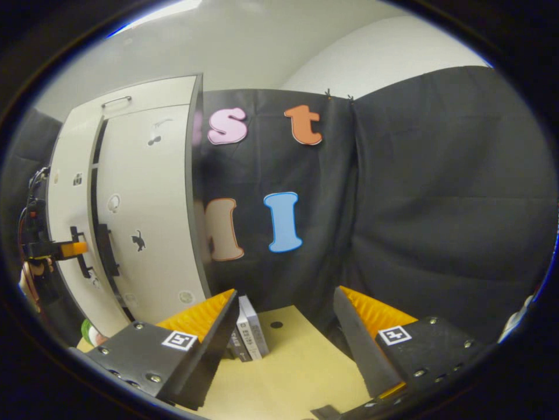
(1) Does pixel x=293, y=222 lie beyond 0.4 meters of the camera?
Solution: Yes
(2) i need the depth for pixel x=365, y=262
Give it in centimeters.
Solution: I'd say 86.2 centimeters.
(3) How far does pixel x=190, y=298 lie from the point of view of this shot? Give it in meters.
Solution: It's roughly 0.399 meters from the lens.
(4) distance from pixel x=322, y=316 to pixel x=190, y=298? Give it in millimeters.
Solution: Around 908 millimeters, point to point.
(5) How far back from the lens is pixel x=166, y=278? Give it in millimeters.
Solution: Somewhere near 380 millimeters.
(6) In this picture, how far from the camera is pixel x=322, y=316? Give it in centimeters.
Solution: Estimated at 97.4 centimeters.
